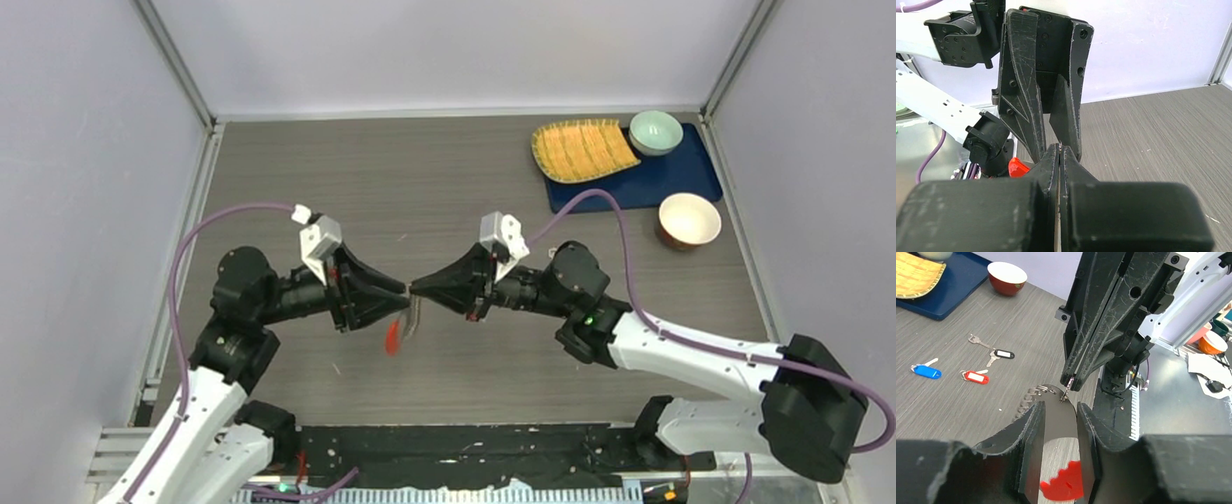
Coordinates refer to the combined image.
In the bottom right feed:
<question>From fingertips to the black-headed key near (1000, 354), what's the distance?</question>
<answer>38.7 centimeters</answer>
<question>Is the target, the red-headed key near (975, 377), left or right of where the fingers are?</question>
<answer>left</answer>
<question>How far must the fingertips go to be at the blue-headed key near (926, 371)?</question>
<answer>37.1 centimeters</answer>
<question>what's the forward distance to the red-headed key near (975, 377) from the fingertips along the gripper's axis</question>
<answer>20.1 centimeters</answer>
<question>which way to nudge the arm for the plain silver key near (976, 340), left or right</question>
<answer>left</answer>
<question>What forward distance along the tool axis separates the fingertips from the plain silver key near (976, 340)?</question>
<answer>31.1 centimeters</answer>
